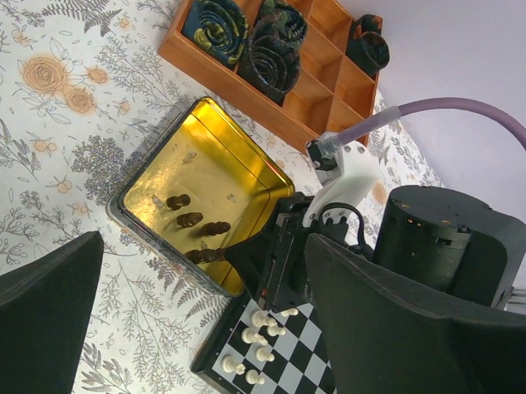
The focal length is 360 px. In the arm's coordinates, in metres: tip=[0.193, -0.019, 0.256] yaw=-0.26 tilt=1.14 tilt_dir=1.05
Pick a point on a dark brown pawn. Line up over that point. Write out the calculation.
Dark brown pawn: at (187, 220)
Spot straight below the gripper: (84, 259)
Offset right in the image ≈ 0.110 m
Offset up in the image ≈ 0.047 m
Image right, in the arm's axes = (cos(yaw), sin(yaw)) = (cos(-0.26), sin(-0.26)) = (0.966, -0.257)
Image up, in the arm's axes = (-sin(yaw), cos(yaw)) = (0.257, 0.966)
Move = offset right · image right + offset up · image up = 0.110 · (0.966, -0.257) + 0.047 · (0.257, 0.966) = (0.118, 0.017) m
Goal = tip + move = (0.193, -0.019) + (0.118, 0.017) = (0.311, -0.002) m
Length of the move = √(0.118² + 0.017²) = 0.119 m
Lined up before moving (within 0.02 m)? 0.119 ≥ 0.02, so no
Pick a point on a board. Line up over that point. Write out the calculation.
Board: at (298, 373)
Spot straight below the gripper: (84, 259)
Offset right in the image ≈ 0.276 m
Offset up in the image ≈ -0.143 m
Image right, in the arm's axes = (cos(yaw), sin(yaw)) = (cos(-0.26), sin(-0.26)) = (0.966, -0.257)
Image up, in the arm's axes = (-sin(yaw), cos(yaw)) = (0.257, 0.966)
Move = offset right · image right + offset up · image up = 0.276 · (0.966, -0.257) + (-0.143) · (0.257, 0.966) = (0.230, -0.209) m
Goal = tip + move = (0.193, -0.019) + (0.230, -0.209) = (0.423, -0.228) m
Length of the move = √(0.230² + (-0.209)²) = 0.311 m
Lined up before moving (within 0.02 m)? 0.311 ≥ 0.02, so no
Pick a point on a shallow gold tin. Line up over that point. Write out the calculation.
Shallow gold tin: at (210, 165)
Spot straight below the gripper: (84, 259)
Offset right in the image ≈ 0.146 m
Offset up in the image ≈ 0.122 m
Image right, in the arm's axes = (cos(yaw), sin(yaw)) = (cos(-0.26), sin(-0.26)) = (0.966, -0.257)
Image up, in the arm's axes = (-sin(yaw), cos(yaw)) = (0.257, 0.966)
Move = offset right · image right + offset up · image up = 0.146 · (0.966, -0.257) + 0.122 · (0.257, 0.966) = (0.172, 0.080) m
Goal = tip + move = (0.193, -0.019) + (0.172, 0.080) = (0.365, 0.061) m
Length of the move = √(0.172² + 0.080²) = 0.190 m
Lined up before moving (within 0.02 m)? 0.190 ≥ 0.02, so no
